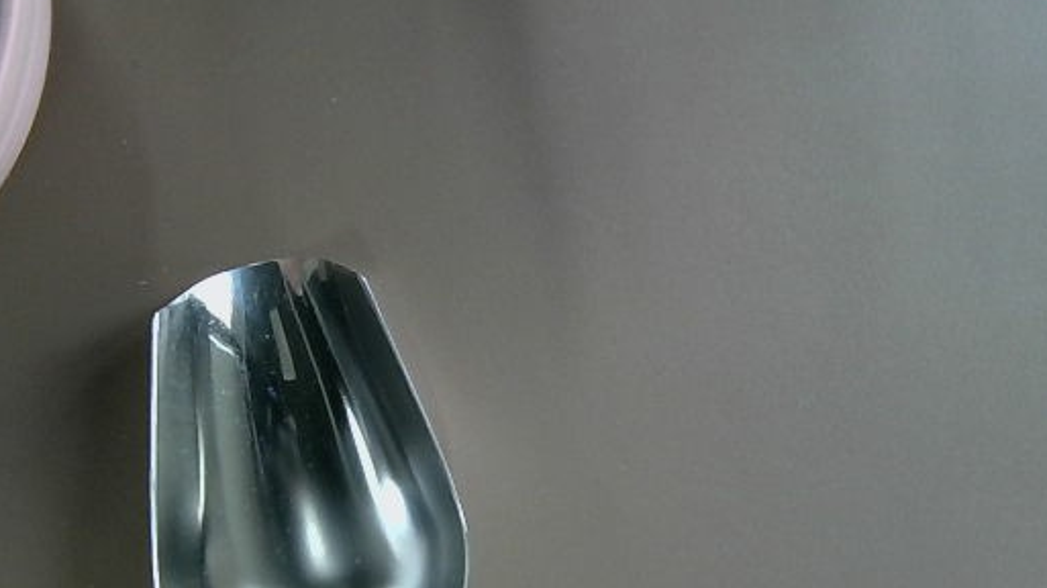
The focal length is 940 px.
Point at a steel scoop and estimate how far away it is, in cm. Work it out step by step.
Position in the image: (311, 533)
Edges: (156, 570), (464, 570)
Size in the image = 464 - 156 = 308 px
Real size ~ 9.7 cm
Distance = focal length * real size / size in the image = 940 * 9.7 / 308 = 29.6 cm
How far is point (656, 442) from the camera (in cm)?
33.9
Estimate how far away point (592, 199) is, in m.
0.331
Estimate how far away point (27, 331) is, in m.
0.324
